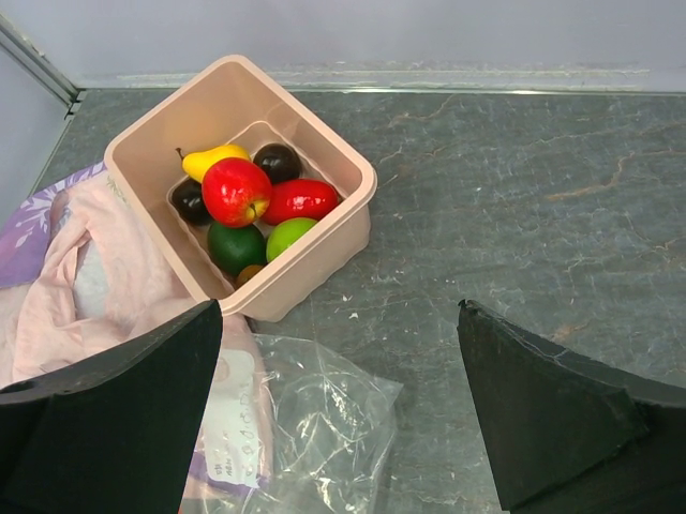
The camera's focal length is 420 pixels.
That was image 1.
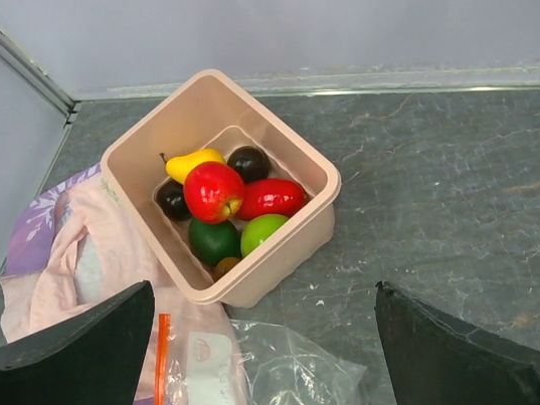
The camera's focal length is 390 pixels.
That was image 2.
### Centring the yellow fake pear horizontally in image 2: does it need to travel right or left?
Right

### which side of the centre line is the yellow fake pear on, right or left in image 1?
Left

